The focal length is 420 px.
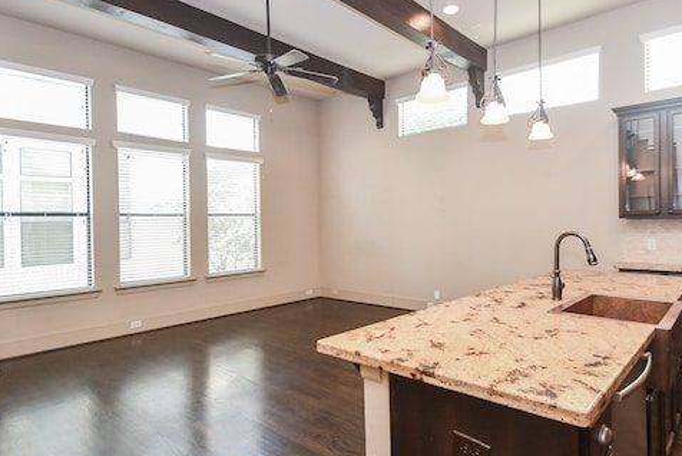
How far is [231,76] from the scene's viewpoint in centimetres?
433

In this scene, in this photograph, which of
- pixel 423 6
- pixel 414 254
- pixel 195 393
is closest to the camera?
pixel 195 393

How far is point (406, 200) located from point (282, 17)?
3.08 metres

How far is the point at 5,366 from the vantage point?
437 cm

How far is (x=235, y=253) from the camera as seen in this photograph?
21.7 feet

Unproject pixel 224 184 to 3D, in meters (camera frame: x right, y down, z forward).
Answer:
(-1.73, -0.66, 6.46)

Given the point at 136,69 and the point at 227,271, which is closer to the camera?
the point at 136,69

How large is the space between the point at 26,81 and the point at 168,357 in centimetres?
335

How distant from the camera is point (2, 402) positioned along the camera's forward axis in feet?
11.5

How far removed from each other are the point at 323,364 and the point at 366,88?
4128mm

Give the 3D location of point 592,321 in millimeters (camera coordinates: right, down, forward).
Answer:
(1078, 402, 1751)

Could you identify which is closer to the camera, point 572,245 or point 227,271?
point 572,245

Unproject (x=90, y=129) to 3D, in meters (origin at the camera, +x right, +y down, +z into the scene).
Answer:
(-2.92, -1.16, 5.14)

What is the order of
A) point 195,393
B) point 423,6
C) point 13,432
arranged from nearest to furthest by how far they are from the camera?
point 13,432, point 195,393, point 423,6

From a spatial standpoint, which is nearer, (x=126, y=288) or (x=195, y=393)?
(x=195, y=393)

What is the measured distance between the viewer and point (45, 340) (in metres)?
4.83

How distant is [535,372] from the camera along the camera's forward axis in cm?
119

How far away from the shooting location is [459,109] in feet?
19.1

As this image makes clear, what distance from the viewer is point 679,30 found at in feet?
13.1

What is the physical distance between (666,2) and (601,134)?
1379mm

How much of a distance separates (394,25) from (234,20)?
5.97ft

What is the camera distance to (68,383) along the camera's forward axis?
12.6ft

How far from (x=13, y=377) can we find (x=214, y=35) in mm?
3767
